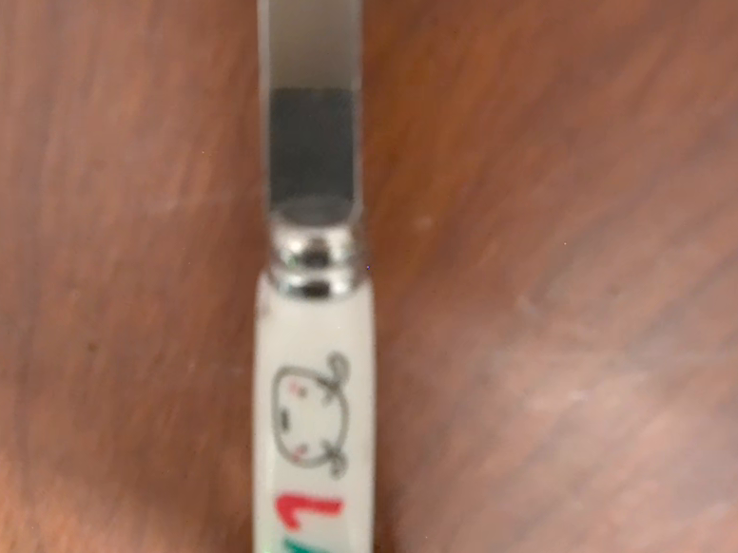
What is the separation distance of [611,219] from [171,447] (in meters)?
0.05

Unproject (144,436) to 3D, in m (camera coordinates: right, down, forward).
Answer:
(-0.027, 0.018, 0.076)

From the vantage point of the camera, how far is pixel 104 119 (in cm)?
5.3

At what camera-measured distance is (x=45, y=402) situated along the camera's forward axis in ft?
0.24

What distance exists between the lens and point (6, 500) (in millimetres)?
84

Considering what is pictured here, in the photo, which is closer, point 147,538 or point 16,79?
point 16,79

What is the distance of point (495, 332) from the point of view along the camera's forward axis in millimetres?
65

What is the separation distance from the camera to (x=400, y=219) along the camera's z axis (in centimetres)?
5.7

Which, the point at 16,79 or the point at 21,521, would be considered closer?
the point at 16,79

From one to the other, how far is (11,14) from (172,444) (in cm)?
4.8

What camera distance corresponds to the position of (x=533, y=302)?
2.49 inches

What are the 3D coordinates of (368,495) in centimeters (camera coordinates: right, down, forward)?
(0.0, 2.3, 7.4)

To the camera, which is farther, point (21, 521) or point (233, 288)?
point (21, 521)

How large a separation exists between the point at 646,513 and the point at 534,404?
0.074ft

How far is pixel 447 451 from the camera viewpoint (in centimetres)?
7.6

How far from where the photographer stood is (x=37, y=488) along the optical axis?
83 mm

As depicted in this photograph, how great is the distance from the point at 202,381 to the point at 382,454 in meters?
0.02

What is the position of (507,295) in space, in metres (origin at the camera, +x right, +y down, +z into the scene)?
(0.013, 0.002, 0.063)

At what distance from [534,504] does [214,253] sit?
0.05 m

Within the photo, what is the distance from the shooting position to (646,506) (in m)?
0.08

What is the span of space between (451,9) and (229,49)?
17 millimetres
